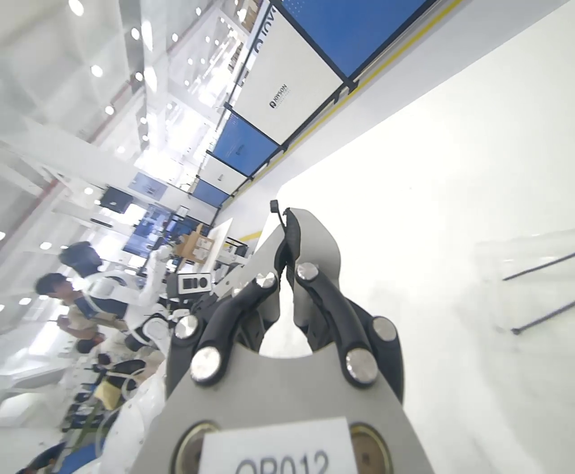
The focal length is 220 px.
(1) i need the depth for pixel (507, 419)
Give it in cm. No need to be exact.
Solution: around 16 centimeters
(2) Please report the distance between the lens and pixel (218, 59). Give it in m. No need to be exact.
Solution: around 4.90 meters
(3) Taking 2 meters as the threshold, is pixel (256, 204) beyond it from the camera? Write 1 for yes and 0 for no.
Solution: 1
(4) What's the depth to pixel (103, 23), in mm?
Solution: around 3460 millimeters
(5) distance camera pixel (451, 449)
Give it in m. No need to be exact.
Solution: around 0.17 meters
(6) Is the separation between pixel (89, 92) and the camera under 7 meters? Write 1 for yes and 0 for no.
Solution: 1
